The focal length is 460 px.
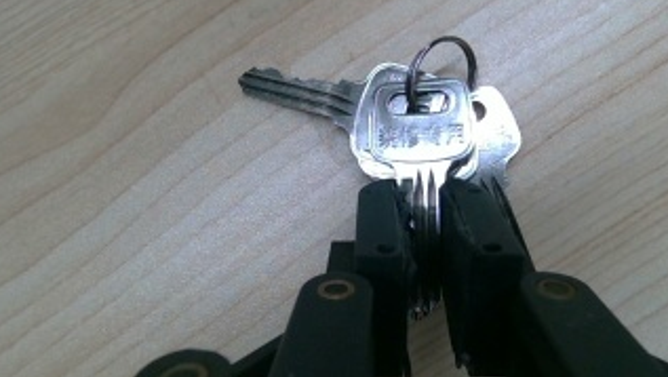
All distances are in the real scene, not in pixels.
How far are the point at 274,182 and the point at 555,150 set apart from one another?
70 mm

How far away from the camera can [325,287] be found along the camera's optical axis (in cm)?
7.0

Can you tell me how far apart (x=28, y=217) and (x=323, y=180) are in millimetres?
78

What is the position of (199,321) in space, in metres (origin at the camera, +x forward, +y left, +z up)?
(0.118, 0.033, -0.033)

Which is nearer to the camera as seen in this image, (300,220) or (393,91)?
(393,91)

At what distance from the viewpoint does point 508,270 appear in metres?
0.069

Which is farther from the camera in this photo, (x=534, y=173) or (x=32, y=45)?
(x=32, y=45)

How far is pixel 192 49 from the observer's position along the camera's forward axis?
123 millimetres

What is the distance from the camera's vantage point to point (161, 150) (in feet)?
0.401

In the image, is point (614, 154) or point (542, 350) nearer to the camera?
point (542, 350)

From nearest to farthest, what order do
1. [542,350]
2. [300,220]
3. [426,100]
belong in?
[542,350] → [426,100] → [300,220]

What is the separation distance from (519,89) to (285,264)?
7.3 cm

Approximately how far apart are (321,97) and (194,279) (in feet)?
0.183

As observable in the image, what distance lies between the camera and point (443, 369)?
0.108m

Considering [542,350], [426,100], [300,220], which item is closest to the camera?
[542,350]

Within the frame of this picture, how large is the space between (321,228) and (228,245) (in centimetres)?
2.4

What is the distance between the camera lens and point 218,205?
11.9cm

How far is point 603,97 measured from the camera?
0.108 meters

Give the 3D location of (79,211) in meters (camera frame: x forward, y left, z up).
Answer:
(0.124, 0.066, -0.006)

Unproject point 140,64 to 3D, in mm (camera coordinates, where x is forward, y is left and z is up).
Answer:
(125, 51, 33)

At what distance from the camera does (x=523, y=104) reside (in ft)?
0.362

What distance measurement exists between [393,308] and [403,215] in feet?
0.069

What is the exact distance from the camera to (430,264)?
9.1 cm
